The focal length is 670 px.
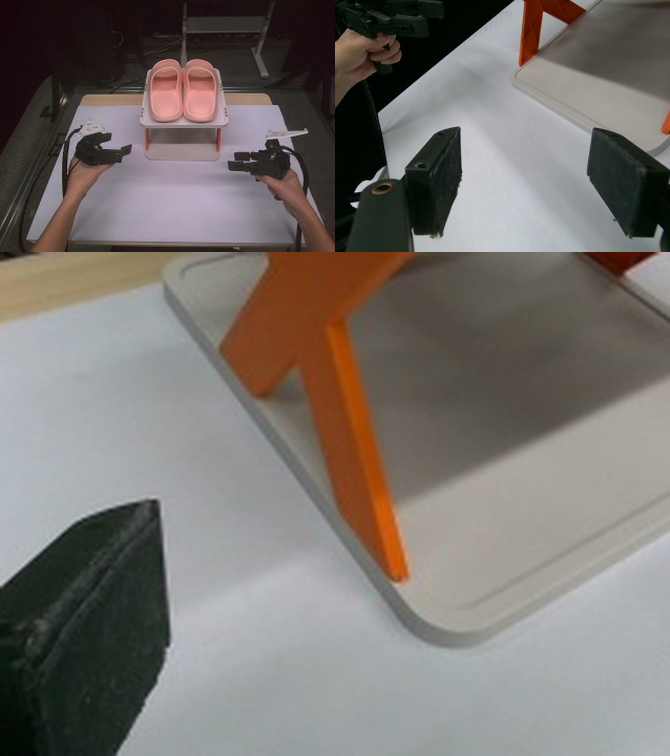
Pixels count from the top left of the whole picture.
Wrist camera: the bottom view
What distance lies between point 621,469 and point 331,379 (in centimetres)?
14.6

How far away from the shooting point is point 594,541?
0.849ft

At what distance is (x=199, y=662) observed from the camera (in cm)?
22.9

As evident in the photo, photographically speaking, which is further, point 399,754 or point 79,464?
point 79,464

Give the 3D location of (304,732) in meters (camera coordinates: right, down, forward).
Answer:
(-0.010, 0.073, 0.216)

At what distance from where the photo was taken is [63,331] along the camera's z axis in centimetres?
33.5

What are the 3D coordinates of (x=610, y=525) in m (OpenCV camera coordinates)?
(0.112, 0.009, 0.267)

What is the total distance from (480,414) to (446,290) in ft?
0.322

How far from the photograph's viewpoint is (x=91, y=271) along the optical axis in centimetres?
40.7

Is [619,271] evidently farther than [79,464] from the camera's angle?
Yes

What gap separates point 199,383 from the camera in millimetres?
316

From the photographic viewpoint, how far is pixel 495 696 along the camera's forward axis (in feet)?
0.745

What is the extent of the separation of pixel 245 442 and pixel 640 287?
25.1 centimetres

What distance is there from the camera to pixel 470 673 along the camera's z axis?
231 mm

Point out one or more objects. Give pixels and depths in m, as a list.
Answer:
- bottom shelf (576, 414): 0.307 m

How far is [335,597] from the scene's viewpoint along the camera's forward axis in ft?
0.813

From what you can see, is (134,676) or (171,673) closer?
(134,676)

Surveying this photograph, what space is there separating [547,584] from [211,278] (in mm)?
235
